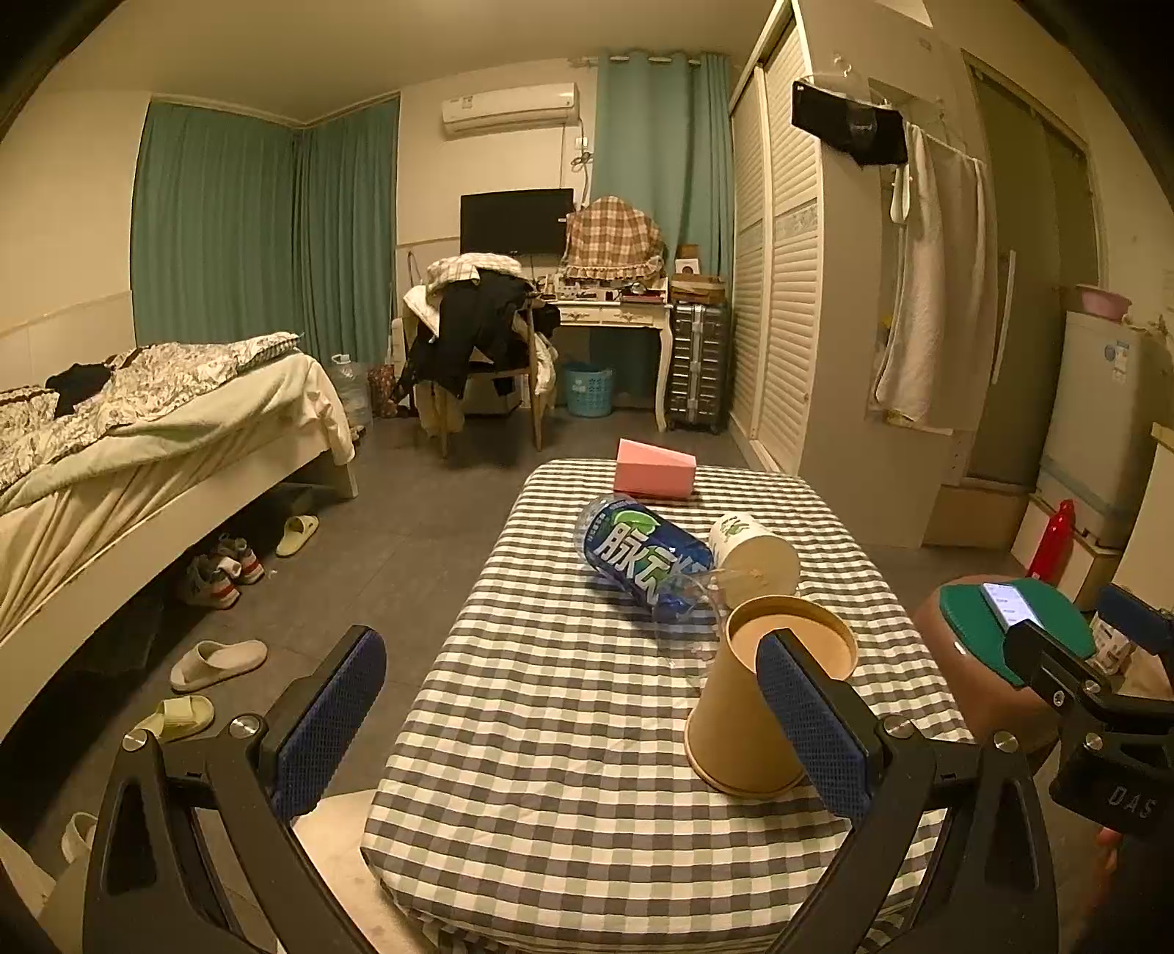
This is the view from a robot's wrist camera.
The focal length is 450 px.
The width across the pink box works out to 58 millimetres.
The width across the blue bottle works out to 62 millimetres.
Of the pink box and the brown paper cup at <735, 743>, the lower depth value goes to the brown paper cup.
